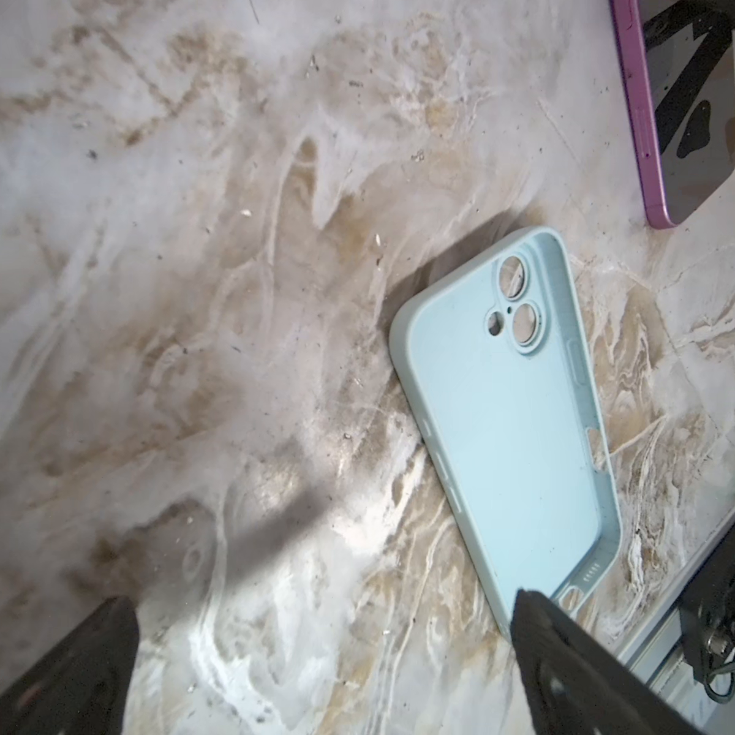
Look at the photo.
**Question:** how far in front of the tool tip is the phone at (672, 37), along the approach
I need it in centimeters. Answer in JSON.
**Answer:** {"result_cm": 14.4}

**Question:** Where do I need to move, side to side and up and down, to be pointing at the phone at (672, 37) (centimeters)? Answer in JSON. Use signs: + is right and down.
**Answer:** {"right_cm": 14.1, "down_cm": -13.0}

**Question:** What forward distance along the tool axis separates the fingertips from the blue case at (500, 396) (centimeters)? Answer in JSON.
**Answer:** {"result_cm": 7.3}

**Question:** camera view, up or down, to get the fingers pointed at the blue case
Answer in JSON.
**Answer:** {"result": "up"}

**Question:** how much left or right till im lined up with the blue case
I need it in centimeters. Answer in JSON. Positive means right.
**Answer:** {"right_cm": 6.6}

